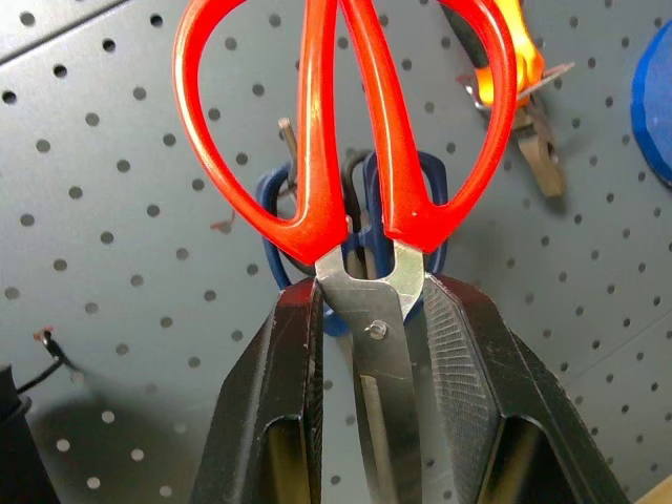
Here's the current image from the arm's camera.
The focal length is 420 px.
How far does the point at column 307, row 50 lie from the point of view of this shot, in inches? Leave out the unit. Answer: 3.9
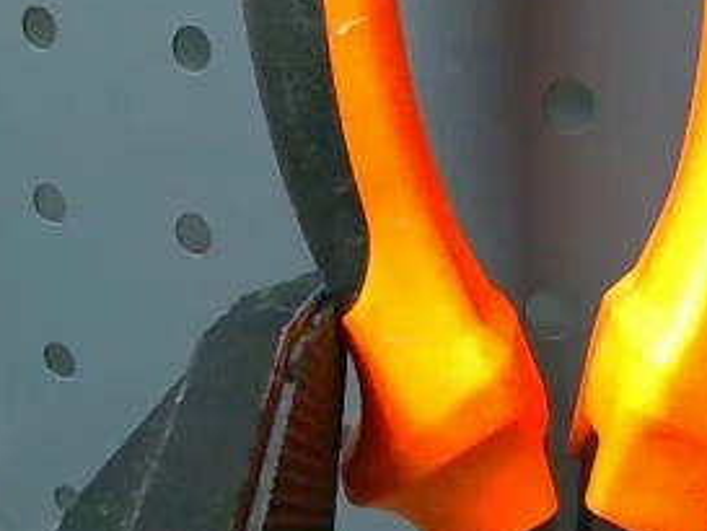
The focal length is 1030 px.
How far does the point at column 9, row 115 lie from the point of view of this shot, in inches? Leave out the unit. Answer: 5.9
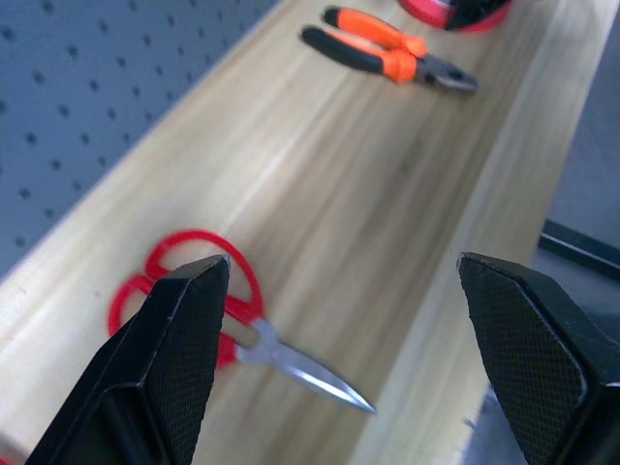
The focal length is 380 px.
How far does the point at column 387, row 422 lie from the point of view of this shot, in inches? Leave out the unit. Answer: 8.1
